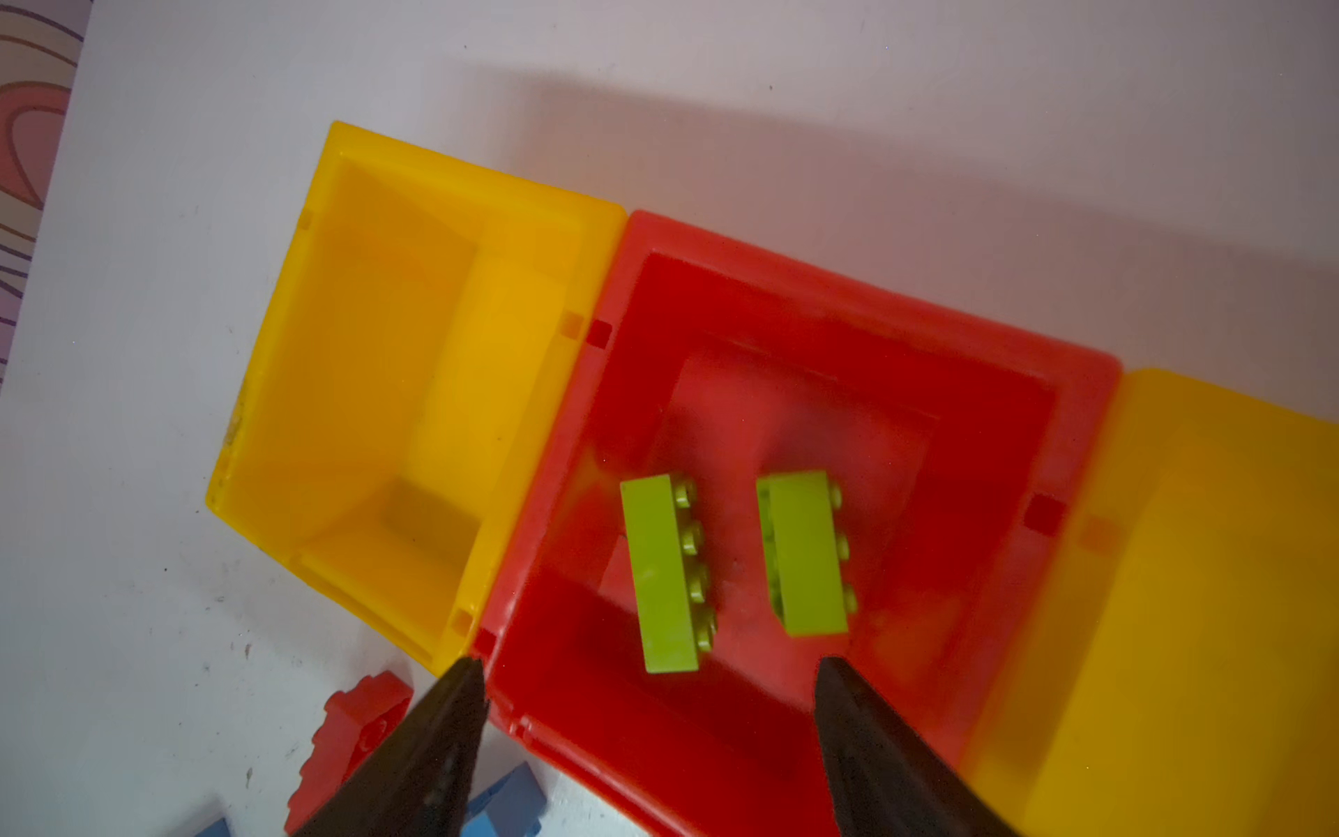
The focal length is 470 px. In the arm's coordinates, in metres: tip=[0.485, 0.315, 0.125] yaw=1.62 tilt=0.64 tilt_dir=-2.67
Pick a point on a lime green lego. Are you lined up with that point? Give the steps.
Lime green lego: at (671, 582)
Where the gripper would land if lowered vertically: (702, 592)
Gap right in the image ≈ -0.010 m
Gap up in the image ≈ 0.003 m
Image right, in the arm's axes = (cos(yaw), sin(yaw)) = (cos(1.62), sin(1.62)) = (-0.049, 0.999)
Image up, in the arm's axes = (-sin(yaw), cos(yaw)) = (-0.999, -0.049)
Move = gap right × image right + gap up × image up = -0.010 × (-0.049, 0.999) + 0.003 × (-0.999, -0.049) = (-0.003, -0.010) m
Target = tip + move = (0.485, 0.315) + (-0.003, -0.010) = (0.482, 0.305) m
Distance to move = √((-0.003)² + (-0.010)²) = 0.010 m
Lined up (within 0.02 m)? 0.010 < 0.02, so yes
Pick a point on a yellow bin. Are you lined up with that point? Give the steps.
Yellow bin: at (425, 326)
Where the gripper would land if lowered vertically: (702, 592)
Gap right in the image ≈ -0.134 m
Gap up in the image ≈ 0.106 m
Image right, in the arm's axes = (cos(yaw), sin(yaw)) = (cos(1.62), sin(1.62)) = (-0.049, 0.999)
Image up, in the arm's axes = (-sin(yaw), cos(yaw)) = (-0.999, -0.049)
Move = gap right × image right + gap up × image up = -0.134 × (-0.049, 0.999) + 0.106 × (-0.999, -0.049) = (-0.099, -0.139) m
Target = tip + move = (0.485, 0.315) + (-0.099, -0.139) = (0.386, 0.176) m
Distance to move = √((-0.099)² + (-0.139)²) = 0.171 m
Lined up (within 0.02 m)? 0.171 ≥ 0.02, so no
